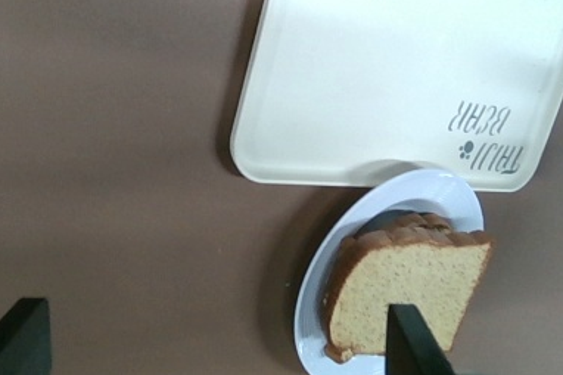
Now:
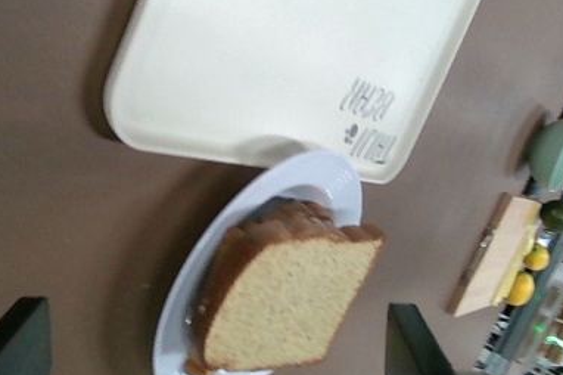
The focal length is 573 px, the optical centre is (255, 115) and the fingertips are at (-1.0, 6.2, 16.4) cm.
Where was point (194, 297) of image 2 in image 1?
[320, 293]
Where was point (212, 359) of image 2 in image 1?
[339, 342]
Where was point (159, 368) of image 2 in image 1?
[303, 350]
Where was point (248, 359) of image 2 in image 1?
[372, 344]
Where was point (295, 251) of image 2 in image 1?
[397, 255]
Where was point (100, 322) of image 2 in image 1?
[254, 314]
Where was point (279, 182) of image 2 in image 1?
[387, 198]
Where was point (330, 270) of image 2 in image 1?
[438, 271]
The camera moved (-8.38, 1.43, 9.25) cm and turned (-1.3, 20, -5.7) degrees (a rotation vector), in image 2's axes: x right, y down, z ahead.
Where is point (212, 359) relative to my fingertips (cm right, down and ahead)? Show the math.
Match in image 1: (339, 342)
Lens distortion: small
Corrected for the turn = (339, 342) rotated by (1.3, -20, 5.7) degrees = (114, 328)
Shift in x = 114 - 212 = -98 px
Pixels from centre = 114 - 255 = -141 px
Depth = (focal length * move right - pixels from centre * move ahead) / shift = (573 * (-8.38) - (-141) * 9.25) / (-98) = (-4801.74 - (-1304.25)) / (-98) = -3497.49 / (-98) = 35.7 cm
Right of the camera = (x - centre x) * depth / focal length = (212 - 255) * 35.7 / 573 = -2.7 cm
Down from the camera = (y - centre y) * depth / focal length = (359 - 115) * 35.7 / 573 = 15.2 cm
From the fingertips = (right, down, depth) - fingertips = (-2.7, 15.2, 35.7) - (-1.0, 6.2, 16.4) = (-1.7, 9.0, 19.3) cm
Between the fingers? no
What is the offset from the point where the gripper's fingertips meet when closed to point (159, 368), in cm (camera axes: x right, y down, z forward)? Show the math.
Match in image 1: (303, 350)
Lens distortion: small
Corrected for the turn = (303, 350) rotated by (1.3, -20, 5.7) degrees = (76, 337)
Shift in x = 76 - 159 = -83 px
Pixels from centre = 76 - 255 = -179 px
Depth = (focal length * move right - pixels from centre * move ahead) / shift = (573 * (-8.38) - (-179) * 9.25) / (-83) = (-4801.74 - (-1655.75)) / (-83) = -3145.99 / (-83) = 37.9 cm
Right of the camera = (x - centre x) * depth / focal length = (159 - 255) * 37.9 / 573 = -6.3 cm
Down from the camera = (y - centre y) * depth / focal length = (368 - 115) * 37.9 / 573 = 16.7 cm
From the fingertips = (right, down, depth) - fingertips = (-6.3, 16.7, 37.9) - (-1.0, 6.2, 16.4) = (-5.3, 10.5, 21.5) cm
Between the fingers? no
